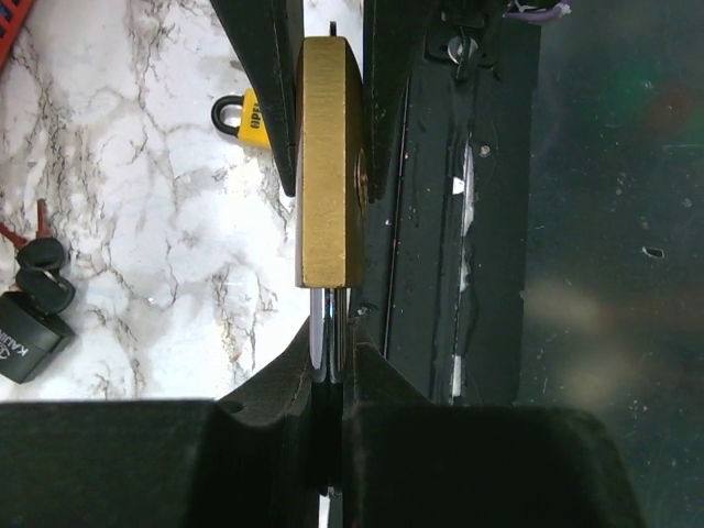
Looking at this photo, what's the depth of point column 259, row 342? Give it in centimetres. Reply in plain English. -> The depth is 36.6 cm.
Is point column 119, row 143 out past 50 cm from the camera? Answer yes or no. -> no
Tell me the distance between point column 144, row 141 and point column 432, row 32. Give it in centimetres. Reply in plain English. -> About 27.9 cm.
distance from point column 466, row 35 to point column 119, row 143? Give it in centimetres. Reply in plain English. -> That's roughly 32.9 cm.
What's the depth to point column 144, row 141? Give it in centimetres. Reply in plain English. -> Somewhere near 36.5 cm.
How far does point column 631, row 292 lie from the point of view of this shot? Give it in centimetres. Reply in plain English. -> 41.5 cm or so.
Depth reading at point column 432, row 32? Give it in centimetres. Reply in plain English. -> About 40.0 cm from the camera.
